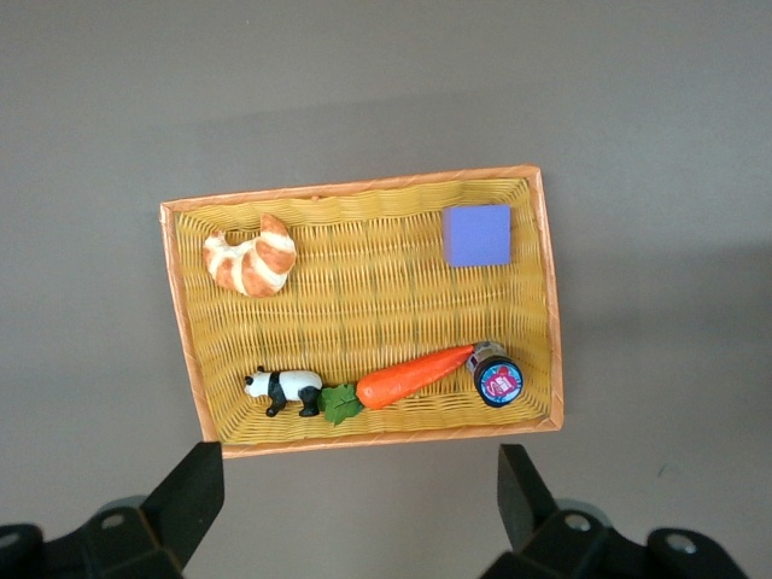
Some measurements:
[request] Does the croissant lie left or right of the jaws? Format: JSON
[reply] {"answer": "left"}
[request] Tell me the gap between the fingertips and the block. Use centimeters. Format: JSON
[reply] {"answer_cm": 34.9}
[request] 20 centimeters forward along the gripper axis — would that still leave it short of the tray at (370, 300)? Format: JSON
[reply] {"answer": true}
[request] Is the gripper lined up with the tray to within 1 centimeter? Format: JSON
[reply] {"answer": false}
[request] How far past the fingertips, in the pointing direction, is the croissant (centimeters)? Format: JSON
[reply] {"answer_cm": 33.9}
